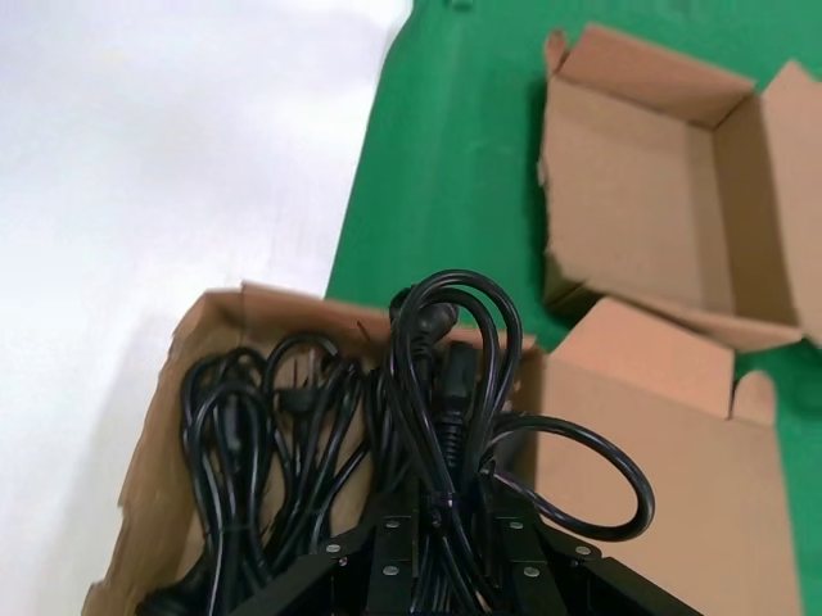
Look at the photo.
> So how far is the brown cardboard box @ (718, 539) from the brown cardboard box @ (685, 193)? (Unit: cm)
29.6
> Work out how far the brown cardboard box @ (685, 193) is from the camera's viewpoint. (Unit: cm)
46.1
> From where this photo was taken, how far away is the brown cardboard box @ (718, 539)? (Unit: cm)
33.3
